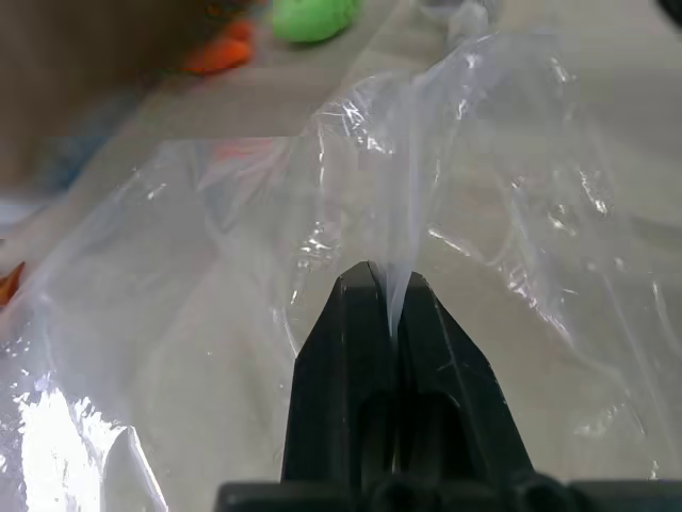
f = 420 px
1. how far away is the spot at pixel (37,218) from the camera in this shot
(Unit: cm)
From the viewpoint of this photo, the spot at pixel (37,218) is 32.3 cm away.
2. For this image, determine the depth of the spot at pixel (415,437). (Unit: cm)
The spot at pixel (415,437) sits 6.4 cm from the camera.
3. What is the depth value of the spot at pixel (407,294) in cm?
The camera is separated from the spot at pixel (407,294) by 7.5 cm.
